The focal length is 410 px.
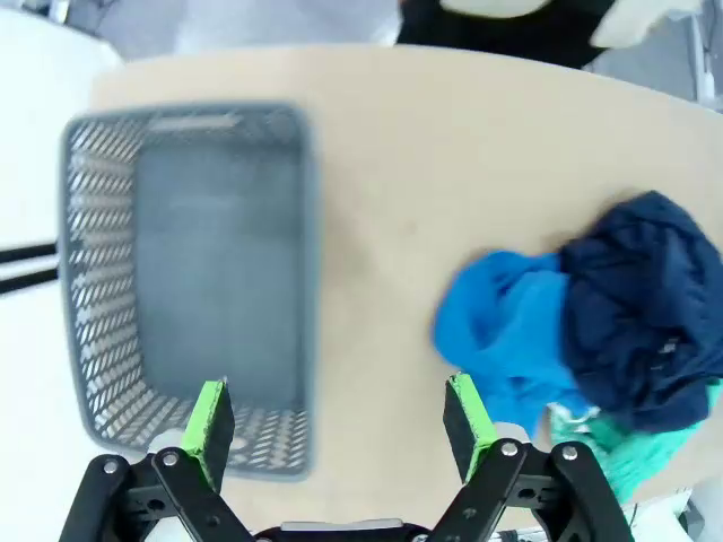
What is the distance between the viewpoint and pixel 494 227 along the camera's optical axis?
403mm

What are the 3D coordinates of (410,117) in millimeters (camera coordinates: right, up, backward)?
(49, 153, -387)

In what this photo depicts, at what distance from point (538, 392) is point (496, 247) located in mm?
152

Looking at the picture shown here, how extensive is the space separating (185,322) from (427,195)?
11.23 inches

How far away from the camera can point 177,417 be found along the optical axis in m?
0.380

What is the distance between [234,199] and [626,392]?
1.403 ft

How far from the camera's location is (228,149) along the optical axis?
386 millimetres

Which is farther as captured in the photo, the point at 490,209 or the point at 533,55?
the point at 533,55

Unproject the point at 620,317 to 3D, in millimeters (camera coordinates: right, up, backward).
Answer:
(247, -44, -334)

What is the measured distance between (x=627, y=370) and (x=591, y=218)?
0.173 metres

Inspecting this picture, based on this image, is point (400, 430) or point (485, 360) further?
point (400, 430)

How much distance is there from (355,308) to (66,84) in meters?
1.177

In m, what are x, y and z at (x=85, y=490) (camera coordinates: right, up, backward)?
(-0.067, -0.053, -0.073)

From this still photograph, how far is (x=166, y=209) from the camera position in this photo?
0.395 m

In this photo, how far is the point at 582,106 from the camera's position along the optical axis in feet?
1.258

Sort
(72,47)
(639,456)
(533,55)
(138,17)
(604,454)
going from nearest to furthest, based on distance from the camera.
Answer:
(639,456) → (604,454) → (533,55) → (72,47) → (138,17)

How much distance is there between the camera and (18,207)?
67.2 centimetres

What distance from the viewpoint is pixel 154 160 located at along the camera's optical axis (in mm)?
387

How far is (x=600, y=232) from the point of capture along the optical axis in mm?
375

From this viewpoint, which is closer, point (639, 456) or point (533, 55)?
point (639, 456)

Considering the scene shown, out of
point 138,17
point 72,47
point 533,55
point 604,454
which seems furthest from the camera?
point 138,17

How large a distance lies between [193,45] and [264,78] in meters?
1.118

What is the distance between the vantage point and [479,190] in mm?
397
